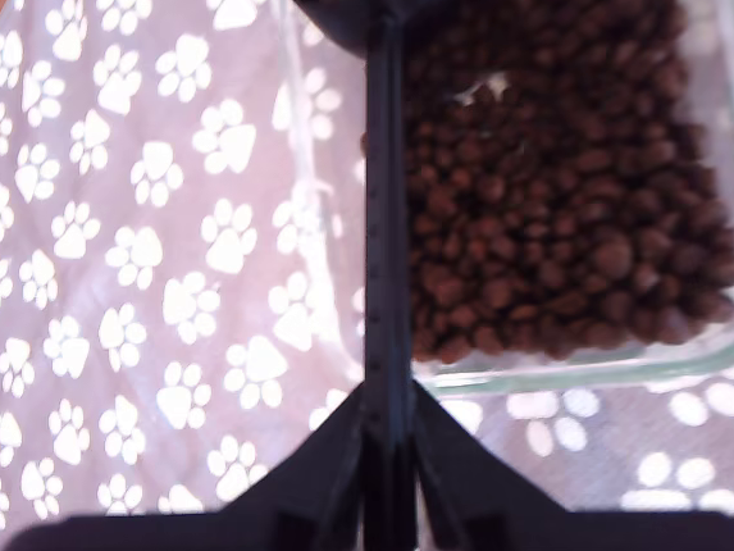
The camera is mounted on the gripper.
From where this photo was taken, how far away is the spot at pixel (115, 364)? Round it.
12 inches
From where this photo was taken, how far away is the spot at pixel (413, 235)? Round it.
7 inches
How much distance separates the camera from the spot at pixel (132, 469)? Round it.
11 inches
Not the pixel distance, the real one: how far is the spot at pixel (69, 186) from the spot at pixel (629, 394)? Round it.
11 inches
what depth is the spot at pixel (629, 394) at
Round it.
8 inches
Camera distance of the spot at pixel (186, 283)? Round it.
11 inches
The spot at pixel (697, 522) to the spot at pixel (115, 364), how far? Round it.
11 inches
